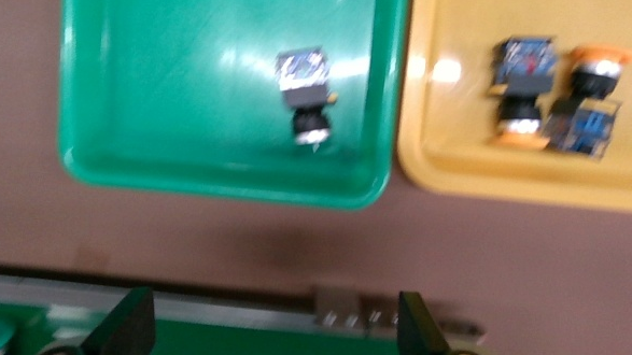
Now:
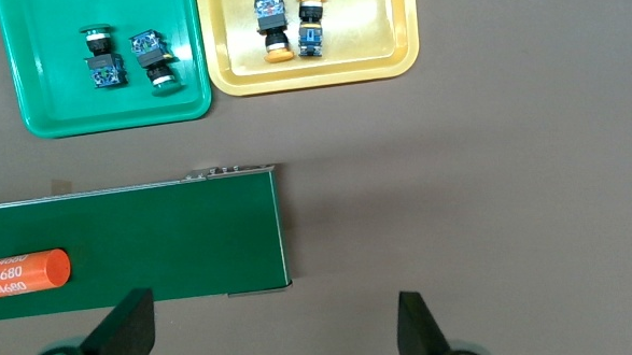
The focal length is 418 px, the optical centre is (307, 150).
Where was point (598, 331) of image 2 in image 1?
out of view
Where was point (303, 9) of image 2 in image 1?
[590, 74]
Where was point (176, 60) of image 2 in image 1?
[335, 103]
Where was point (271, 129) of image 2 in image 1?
[462, 250]
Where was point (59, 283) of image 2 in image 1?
out of view
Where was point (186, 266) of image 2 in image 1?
out of view
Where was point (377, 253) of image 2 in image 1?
out of view
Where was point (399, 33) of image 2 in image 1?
out of view
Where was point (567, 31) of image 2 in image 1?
out of view
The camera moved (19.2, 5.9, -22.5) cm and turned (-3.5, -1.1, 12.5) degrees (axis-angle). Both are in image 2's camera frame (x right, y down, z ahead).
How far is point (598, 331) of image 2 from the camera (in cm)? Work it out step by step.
In image 1: out of view, so can't triangulate
Estimated depth ≈ 59.9 cm
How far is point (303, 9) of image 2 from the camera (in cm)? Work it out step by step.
In image 1: (590, 74)
Lens distortion: small
Corrected for the turn = (590, 74) rotated by (3.5, 1.1, -12.5) degrees = (580, -16)
Shift in x = 580 - 303 = 277 px
Pixels from centre = 580 - 307 = 273 px
Depth = (focal length × move right - pixels from centre × move ahead) / shift = (418 × 19.2 - 273 × (-22.5)) / 277 = (8025.6 - (-6142.5)) / 277 = 14168.1 / 277 = 51.1 cm
